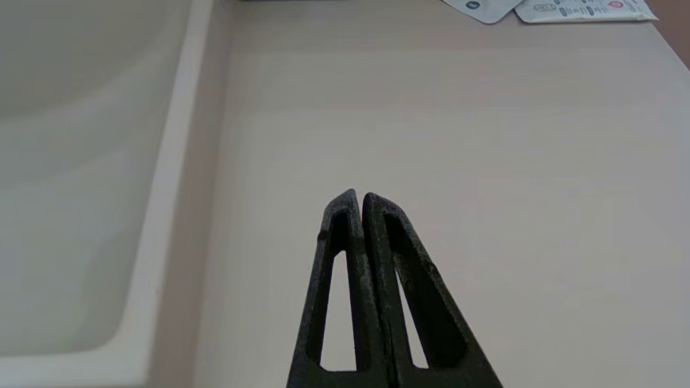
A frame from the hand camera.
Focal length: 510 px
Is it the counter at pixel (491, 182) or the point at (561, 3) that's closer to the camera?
The counter at pixel (491, 182).
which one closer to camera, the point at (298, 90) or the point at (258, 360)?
The point at (258, 360).
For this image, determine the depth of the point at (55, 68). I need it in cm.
~40.9 cm.
